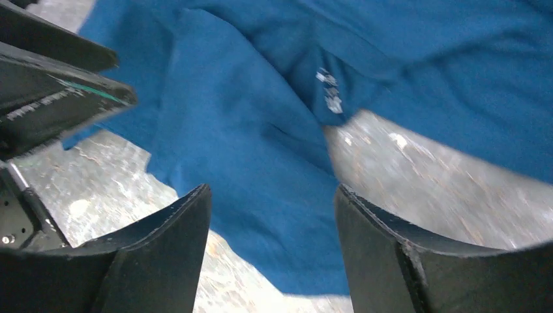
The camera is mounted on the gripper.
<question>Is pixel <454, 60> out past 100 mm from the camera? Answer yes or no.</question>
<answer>yes</answer>
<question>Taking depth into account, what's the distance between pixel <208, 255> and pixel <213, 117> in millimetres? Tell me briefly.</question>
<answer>140 mm</answer>
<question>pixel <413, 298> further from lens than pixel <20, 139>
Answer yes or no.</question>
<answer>no</answer>
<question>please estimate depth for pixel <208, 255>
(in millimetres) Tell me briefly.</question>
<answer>Approximately 272 mm.</answer>
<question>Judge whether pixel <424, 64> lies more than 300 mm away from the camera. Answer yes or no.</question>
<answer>no</answer>
